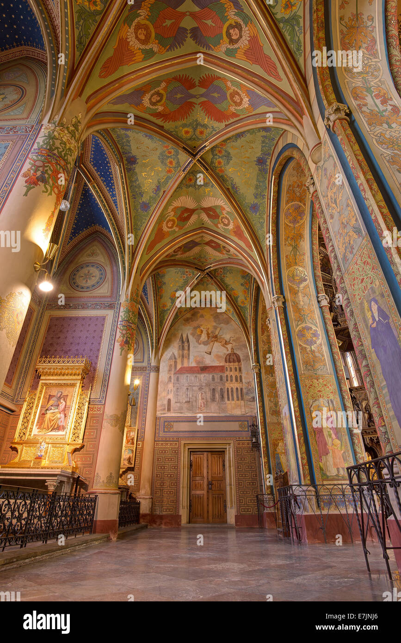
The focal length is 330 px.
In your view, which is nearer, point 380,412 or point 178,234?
point 380,412

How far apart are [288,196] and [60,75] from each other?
551 cm

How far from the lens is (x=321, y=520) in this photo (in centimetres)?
600

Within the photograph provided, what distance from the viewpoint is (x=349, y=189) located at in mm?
3967

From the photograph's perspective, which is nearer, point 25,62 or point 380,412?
point 380,412

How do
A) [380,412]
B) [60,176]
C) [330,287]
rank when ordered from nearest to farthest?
[380,412] → [60,176] → [330,287]

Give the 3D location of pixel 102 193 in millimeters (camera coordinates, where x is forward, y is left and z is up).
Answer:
(9836, 2868, 3771)

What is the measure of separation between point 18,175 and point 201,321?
400 inches

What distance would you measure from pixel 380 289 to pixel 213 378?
36.1 feet

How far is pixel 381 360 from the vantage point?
3336mm

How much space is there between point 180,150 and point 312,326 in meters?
5.89

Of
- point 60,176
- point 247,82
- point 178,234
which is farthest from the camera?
point 178,234

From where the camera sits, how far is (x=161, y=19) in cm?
658

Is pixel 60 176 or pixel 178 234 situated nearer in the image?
pixel 60 176

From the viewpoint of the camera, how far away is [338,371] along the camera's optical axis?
24.3 feet

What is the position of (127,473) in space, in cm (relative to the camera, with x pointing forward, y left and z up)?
(1230, 267, -560)

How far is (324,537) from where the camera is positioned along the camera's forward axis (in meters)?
5.86

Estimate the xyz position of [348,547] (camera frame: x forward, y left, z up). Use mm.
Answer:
(5117, -2263, -3461)

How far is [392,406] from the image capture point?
10.3 ft

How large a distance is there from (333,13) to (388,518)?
22.0ft

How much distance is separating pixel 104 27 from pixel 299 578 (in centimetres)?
848

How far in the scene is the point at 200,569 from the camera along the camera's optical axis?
3.32 meters

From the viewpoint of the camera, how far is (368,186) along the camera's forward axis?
12.3 feet
